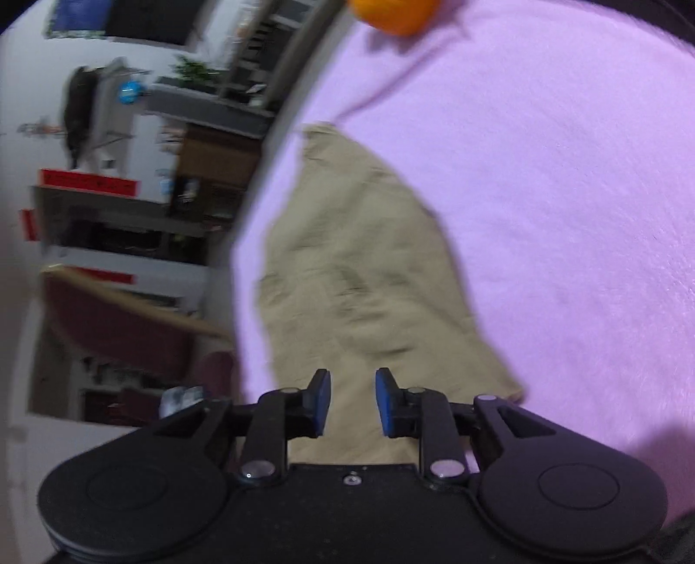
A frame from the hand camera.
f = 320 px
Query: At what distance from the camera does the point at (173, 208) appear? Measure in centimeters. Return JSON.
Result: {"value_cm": 223.9}
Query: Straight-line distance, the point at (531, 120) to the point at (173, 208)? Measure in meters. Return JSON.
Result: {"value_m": 2.668}
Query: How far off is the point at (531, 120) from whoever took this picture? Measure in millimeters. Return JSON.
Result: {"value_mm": 173}
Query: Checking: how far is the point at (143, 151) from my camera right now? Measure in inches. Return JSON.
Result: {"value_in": 80.4}
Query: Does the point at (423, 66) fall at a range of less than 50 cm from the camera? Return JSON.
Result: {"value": true}
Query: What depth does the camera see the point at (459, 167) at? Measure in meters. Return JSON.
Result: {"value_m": 0.225}
